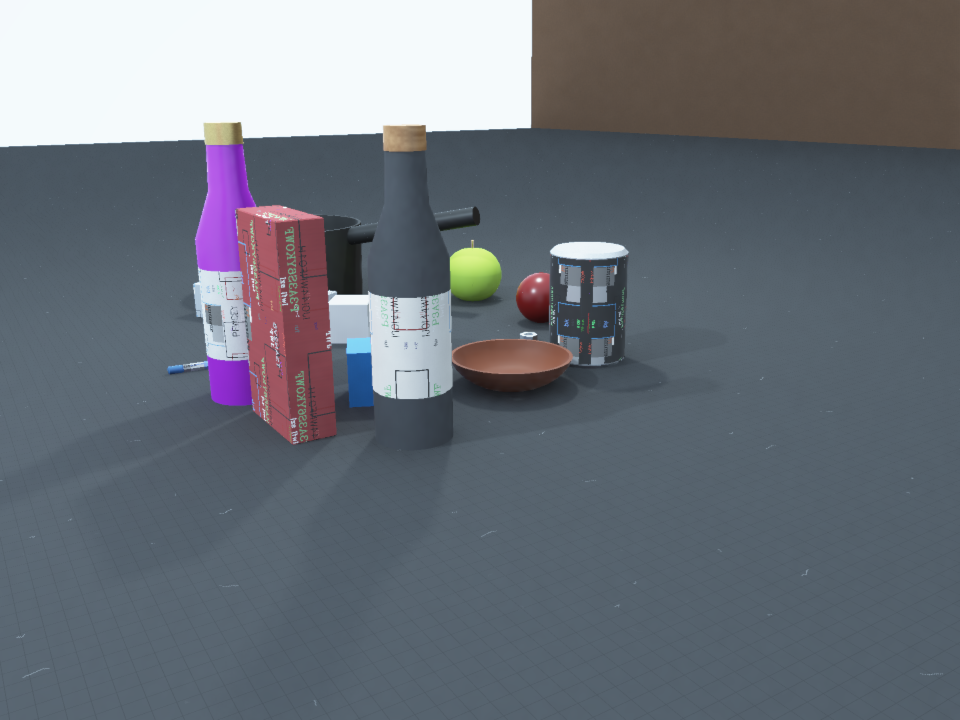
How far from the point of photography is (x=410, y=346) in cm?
63.0

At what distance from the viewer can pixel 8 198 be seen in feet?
7.445

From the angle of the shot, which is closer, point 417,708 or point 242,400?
point 417,708

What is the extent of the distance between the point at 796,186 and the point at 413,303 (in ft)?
6.604

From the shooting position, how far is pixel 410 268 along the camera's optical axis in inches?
24.15

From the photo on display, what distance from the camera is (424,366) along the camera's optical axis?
2.087ft

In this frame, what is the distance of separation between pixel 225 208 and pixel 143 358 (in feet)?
0.821

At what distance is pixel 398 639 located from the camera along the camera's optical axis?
42.8cm

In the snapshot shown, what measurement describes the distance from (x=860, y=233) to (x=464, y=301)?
0.874 meters

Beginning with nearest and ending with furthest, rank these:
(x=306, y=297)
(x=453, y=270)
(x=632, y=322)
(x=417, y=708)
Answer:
(x=417, y=708) → (x=306, y=297) → (x=632, y=322) → (x=453, y=270)

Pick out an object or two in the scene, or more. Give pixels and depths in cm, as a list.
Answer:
- bowl (511, 362): 83.3 cm
- box (287, 320): 63.7 cm

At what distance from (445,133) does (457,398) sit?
4.981 metres

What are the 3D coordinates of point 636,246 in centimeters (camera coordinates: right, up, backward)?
(26.4, 19.1, -149.0)

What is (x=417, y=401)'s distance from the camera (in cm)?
64.2

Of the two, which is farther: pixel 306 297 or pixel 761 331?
pixel 761 331

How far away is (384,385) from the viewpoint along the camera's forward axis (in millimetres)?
645

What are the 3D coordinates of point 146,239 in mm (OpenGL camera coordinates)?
(-607, 219, -1610)

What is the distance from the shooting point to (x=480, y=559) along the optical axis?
0.500 metres
